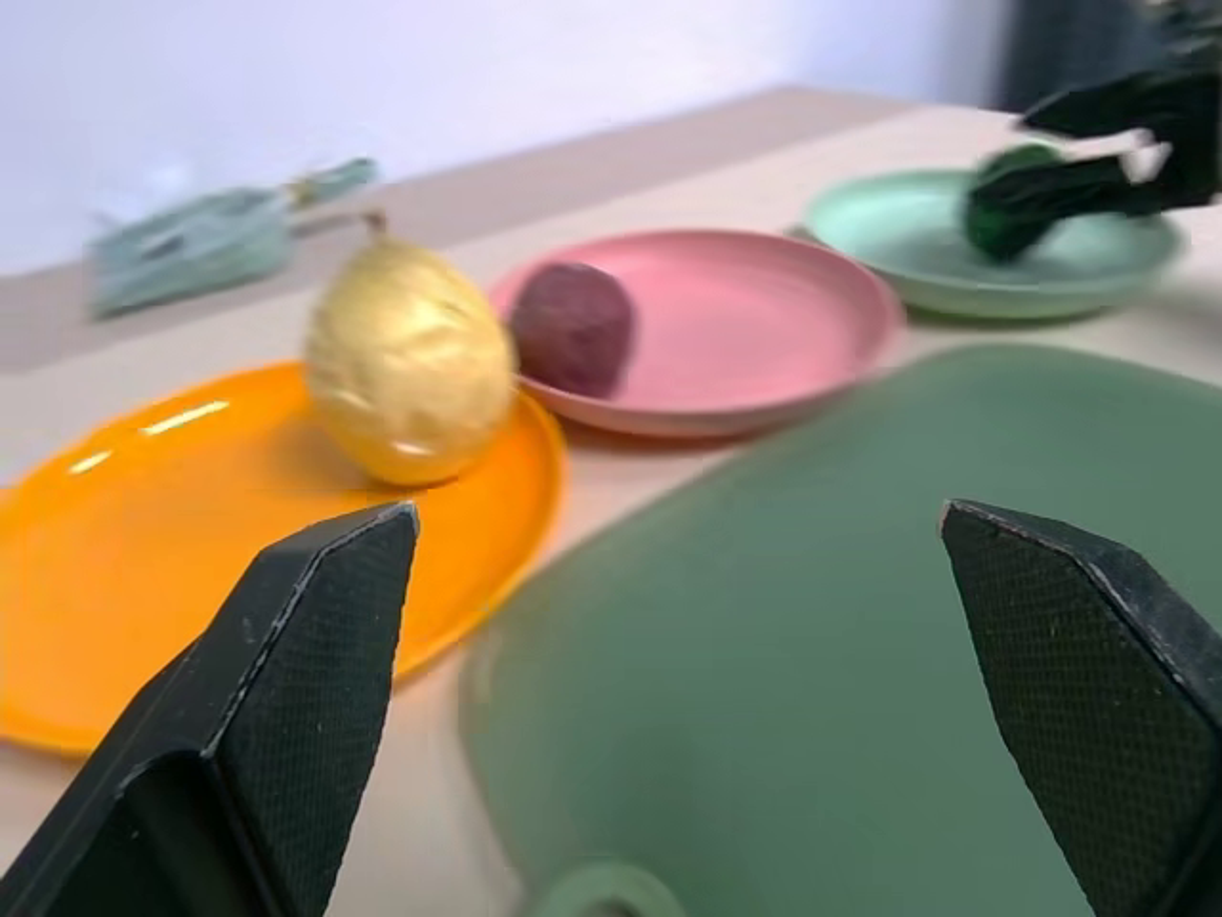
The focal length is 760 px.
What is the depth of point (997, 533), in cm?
8.8
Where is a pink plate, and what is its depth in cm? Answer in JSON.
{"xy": [757, 323], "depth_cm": 37.0}
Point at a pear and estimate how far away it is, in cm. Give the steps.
Location: (409, 352)
Opposite edges: (319, 304), (498, 431)
Apparent span = √((498 − 319)² + (431 − 304)²) = 219 px
True span ≈ 7.1 cm
Distance = focal length × true span ÷ apparent span = 760 × 7.1 ÷ 219 = 24.6 cm
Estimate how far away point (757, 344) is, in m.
0.352
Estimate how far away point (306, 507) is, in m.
0.269
